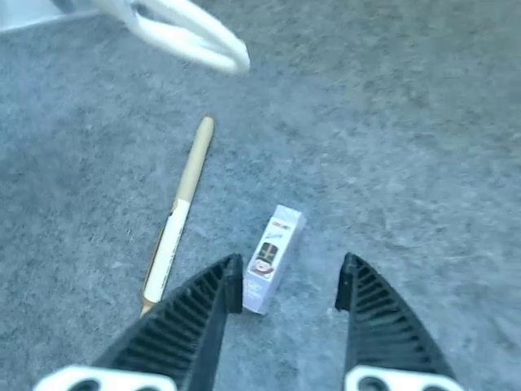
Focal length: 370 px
Okay, and how long is the small box? Roughly is fine. Tell me briefly. Approximately 60mm.
Tell me if the small box is wider than 9mm. True or false? True
